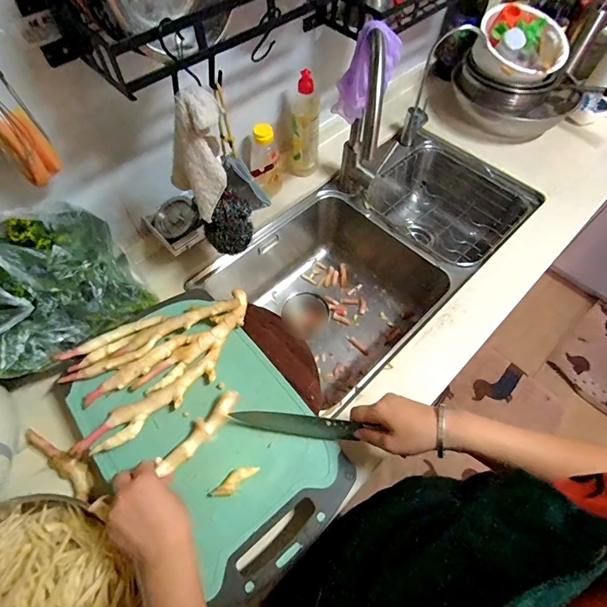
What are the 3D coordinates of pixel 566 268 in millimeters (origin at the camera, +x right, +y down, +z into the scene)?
(1138, -152, 1653)

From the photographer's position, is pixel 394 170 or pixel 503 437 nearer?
pixel 503 437

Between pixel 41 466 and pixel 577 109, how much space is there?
4.565 ft

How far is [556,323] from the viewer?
6.043 feet

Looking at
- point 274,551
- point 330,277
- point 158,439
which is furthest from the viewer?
point 330,277

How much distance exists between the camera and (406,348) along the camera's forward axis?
664mm

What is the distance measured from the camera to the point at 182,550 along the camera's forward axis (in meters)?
0.391

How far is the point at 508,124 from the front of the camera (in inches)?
36.03

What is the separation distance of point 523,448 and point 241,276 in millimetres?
703

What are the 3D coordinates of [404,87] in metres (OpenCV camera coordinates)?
(0.267, -0.570, 1.009)

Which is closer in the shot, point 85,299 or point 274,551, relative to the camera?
point 274,551

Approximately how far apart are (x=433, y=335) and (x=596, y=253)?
51.82 inches

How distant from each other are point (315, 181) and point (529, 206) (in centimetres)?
49.8

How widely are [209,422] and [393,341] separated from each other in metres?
0.511

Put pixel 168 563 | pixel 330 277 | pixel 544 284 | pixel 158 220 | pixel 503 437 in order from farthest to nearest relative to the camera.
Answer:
pixel 544 284, pixel 330 277, pixel 158 220, pixel 503 437, pixel 168 563

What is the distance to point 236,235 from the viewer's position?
608 millimetres

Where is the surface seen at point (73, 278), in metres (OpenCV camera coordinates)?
(-0.343, -0.037, 0.569)

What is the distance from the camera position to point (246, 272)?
0.961m

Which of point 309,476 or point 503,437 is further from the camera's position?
point 309,476

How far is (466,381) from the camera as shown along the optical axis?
1.470m

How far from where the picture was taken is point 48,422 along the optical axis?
596 millimetres

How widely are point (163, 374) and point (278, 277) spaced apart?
475 mm

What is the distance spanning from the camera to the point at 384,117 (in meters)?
1.027
